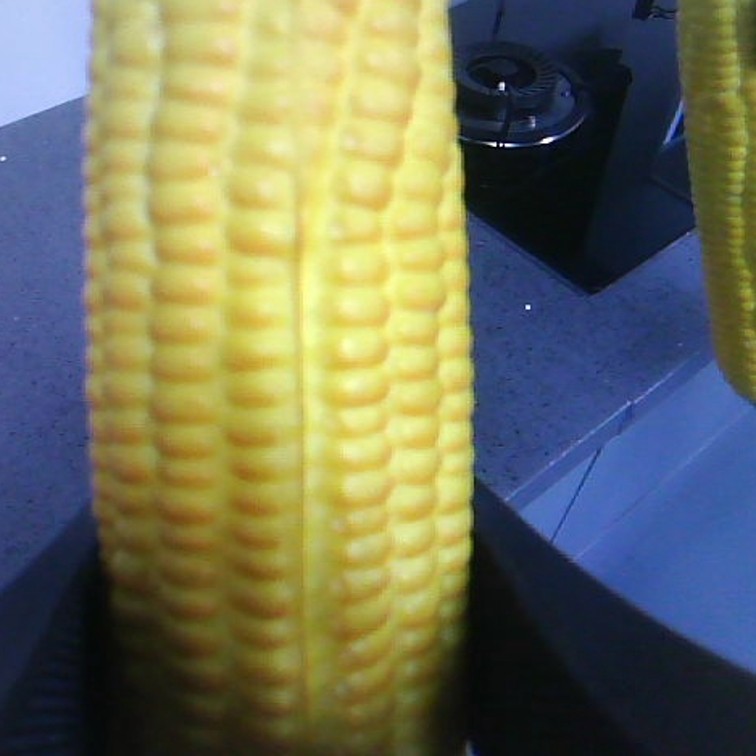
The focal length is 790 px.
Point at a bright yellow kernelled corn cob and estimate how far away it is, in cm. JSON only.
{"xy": [279, 381], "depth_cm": 8.5}
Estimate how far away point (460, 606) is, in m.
0.098
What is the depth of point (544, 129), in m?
0.748
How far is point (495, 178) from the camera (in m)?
0.717
